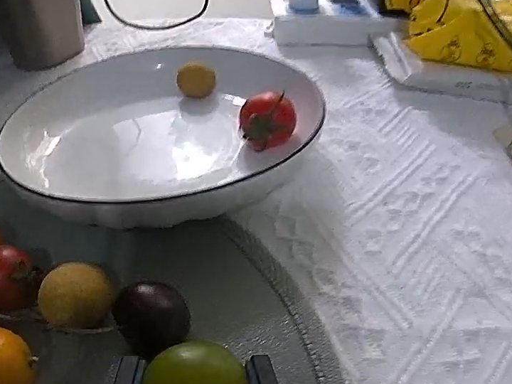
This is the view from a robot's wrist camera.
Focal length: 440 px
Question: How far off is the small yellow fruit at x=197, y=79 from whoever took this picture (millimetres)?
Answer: approximately 264 mm

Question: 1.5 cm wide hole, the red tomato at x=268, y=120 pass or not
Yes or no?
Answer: no

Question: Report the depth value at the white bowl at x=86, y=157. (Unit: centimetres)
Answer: approximately 23.8 cm

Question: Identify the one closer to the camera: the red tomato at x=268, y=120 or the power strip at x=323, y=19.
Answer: the red tomato

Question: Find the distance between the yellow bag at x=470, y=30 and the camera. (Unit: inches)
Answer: approximately 9.0 in

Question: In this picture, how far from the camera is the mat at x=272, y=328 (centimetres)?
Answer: approximately 15.8 cm

